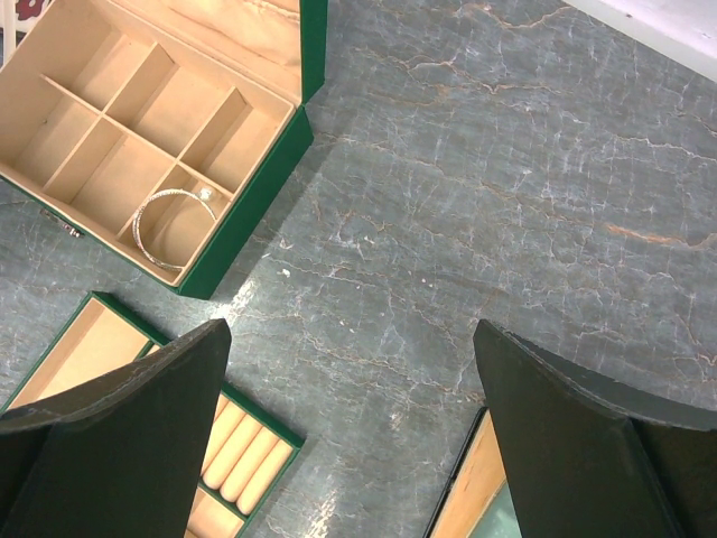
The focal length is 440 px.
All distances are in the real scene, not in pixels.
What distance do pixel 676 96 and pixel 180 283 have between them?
44.7 cm

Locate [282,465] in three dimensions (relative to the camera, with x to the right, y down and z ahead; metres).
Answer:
(-0.056, 0.150, 0.334)

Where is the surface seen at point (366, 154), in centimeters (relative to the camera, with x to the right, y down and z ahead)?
(0.9, -10.3, 38.8)

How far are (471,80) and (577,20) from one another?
0.115m

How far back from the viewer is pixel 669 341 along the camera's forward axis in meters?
0.355

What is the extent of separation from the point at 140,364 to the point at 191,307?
28.8cm

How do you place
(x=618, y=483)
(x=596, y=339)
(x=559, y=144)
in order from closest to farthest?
(x=618, y=483), (x=596, y=339), (x=559, y=144)

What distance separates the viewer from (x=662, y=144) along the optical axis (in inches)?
14.90

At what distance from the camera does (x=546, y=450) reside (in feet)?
0.317

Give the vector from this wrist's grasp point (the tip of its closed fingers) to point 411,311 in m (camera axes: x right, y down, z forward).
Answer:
(0.048, 0.014, 0.218)

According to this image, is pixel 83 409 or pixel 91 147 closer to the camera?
pixel 83 409

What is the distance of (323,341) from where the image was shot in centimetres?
36.7

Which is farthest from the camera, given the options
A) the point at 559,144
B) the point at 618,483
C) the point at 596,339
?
the point at 559,144

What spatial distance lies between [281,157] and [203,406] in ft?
0.854

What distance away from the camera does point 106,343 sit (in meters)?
0.369

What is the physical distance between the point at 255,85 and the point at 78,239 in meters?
0.212

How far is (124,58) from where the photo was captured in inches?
15.99

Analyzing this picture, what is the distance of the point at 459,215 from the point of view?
377mm

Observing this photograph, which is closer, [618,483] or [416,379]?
[618,483]

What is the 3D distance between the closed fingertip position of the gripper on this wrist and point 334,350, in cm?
22.2

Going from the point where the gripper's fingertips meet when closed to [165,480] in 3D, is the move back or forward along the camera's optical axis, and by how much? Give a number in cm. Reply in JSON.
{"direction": "back", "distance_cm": 4.8}

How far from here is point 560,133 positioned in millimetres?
384

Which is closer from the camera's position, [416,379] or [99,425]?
[99,425]

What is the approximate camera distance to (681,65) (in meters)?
0.388

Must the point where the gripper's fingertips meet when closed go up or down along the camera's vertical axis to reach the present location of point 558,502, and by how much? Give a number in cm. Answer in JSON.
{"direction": "down", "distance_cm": 2.8}

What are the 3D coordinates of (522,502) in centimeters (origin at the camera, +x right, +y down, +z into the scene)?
(4.2, 5.9, 11.0)

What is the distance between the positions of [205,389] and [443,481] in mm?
281
